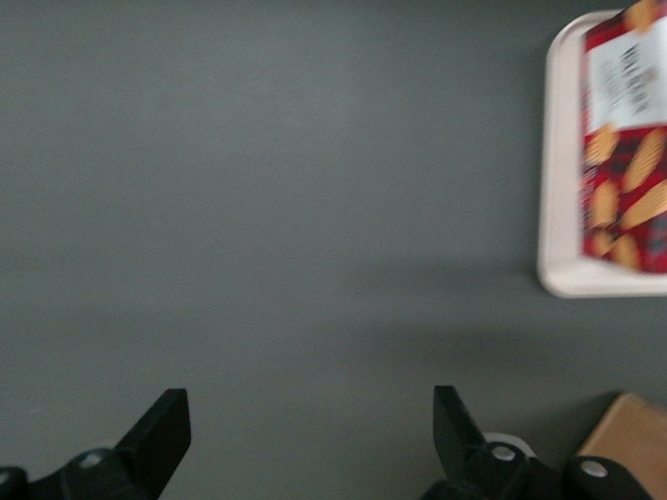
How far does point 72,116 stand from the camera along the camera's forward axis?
0.451 m

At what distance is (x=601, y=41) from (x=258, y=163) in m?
0.334

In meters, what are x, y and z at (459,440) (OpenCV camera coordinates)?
(0.034, 0.052, 0.112)

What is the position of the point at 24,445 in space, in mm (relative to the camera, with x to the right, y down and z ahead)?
(-396, 250, 535)

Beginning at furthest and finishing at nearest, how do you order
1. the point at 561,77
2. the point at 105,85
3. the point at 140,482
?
the point at 105,85 > the point at 561,77 > the point at 140,482

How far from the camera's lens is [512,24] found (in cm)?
39.8

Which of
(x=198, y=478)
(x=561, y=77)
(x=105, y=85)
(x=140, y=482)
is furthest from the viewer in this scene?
(x=198, y=478)

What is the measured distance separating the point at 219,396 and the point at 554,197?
43.4 cm

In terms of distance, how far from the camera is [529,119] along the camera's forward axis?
0.412 metres

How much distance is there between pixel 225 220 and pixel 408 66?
9.72 inches

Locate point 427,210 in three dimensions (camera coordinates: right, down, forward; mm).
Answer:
(99, -42, 437)

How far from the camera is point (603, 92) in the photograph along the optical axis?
1.192 feet

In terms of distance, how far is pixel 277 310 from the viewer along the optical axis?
0.471 meters

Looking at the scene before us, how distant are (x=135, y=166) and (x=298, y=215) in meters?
0.185

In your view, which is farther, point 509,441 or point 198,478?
point 198,478

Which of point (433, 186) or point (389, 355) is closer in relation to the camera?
point (433, 186)

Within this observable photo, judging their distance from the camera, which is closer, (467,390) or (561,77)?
(561,77)

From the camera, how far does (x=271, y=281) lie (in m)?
0.465

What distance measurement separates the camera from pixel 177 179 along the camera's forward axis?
453 millimetres

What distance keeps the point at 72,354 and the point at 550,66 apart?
2.014 ft

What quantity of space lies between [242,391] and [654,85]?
1.597 feet

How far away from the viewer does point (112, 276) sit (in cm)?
48.1

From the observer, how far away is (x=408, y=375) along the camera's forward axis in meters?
0.472
